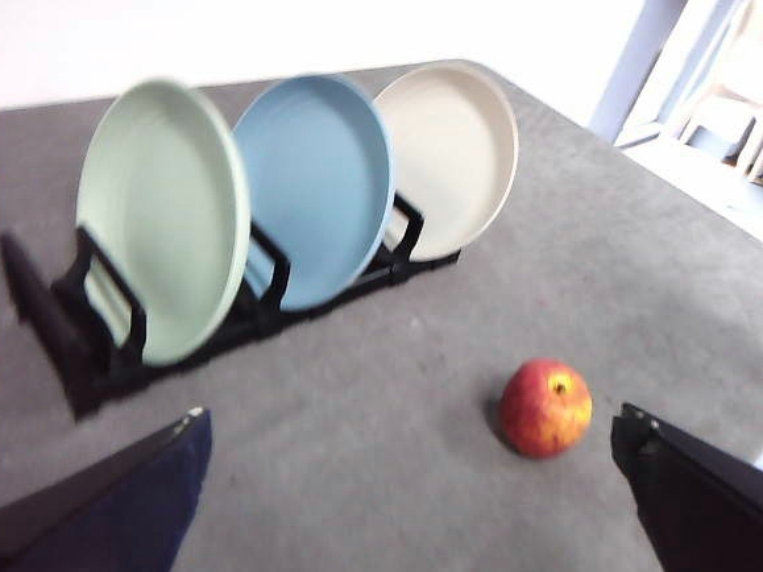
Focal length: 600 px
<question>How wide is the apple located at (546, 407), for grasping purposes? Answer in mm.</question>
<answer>Looks like 70 mm.</answer>
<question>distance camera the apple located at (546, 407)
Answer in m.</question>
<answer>That's 0.465 m.</answer>
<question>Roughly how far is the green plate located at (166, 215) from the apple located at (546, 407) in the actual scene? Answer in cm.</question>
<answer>It comes to 33.0 cm.</answer>
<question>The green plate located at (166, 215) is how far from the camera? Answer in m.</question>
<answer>Maybe 0.466 m.</answer>
